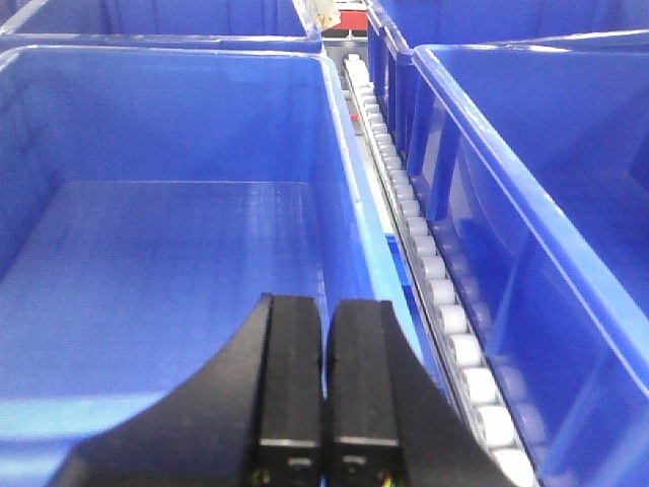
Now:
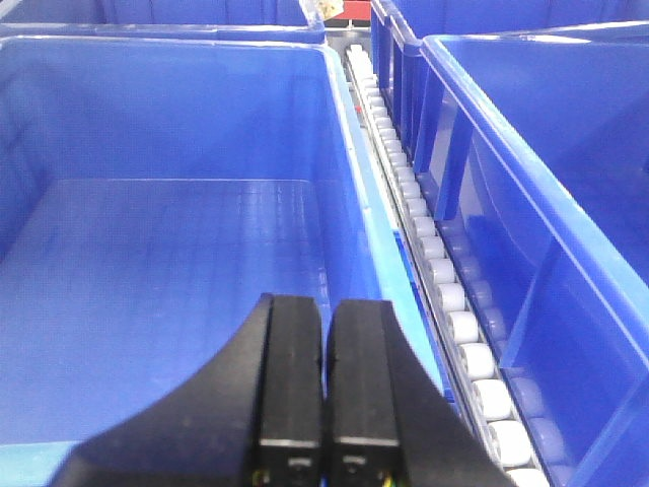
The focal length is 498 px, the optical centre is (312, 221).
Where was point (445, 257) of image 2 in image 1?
[436, 254]
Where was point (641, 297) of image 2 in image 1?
[605, 282]
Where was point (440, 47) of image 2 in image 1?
[430, 56]
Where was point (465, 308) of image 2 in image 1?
[455, 302]
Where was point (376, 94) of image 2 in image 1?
[373, 102]
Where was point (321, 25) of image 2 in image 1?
[319, 36]
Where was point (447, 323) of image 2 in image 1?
[438, 316]
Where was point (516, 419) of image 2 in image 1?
[501, 404]
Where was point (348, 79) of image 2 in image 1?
[345, 87]
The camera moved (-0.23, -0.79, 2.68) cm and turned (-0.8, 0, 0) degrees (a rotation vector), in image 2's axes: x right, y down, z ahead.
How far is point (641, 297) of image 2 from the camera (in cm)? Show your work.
In image 1: (605, 282)
Lens distortion: small
Corrected for the turn = (605, 282) rotated by (0.8, 0, 0) degrees = (605, 275)
Shift in x = 605 - 641 = -36 px
Pixels from centre = 605 - 312 = 293 px
Depth = (focal length · move right - pixels from centre · move ahead) / shift = (498 · (-0.23) - 293 · 2.68) / (-36) = (-114.54 - 785.24) / (-36) = -899.78 / (-36) = 25.0 cm
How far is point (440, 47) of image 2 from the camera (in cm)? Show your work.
In image 1: (430, 56)
Lens distortion: small
Corrected for the turn = (430, 56) rotated by (0.8, 0, 0) degrees = (431, 48)
Shift in x = 431 - 440 = -9 px, too small to triangulate
Estimated depth ≈ 52.2 cm
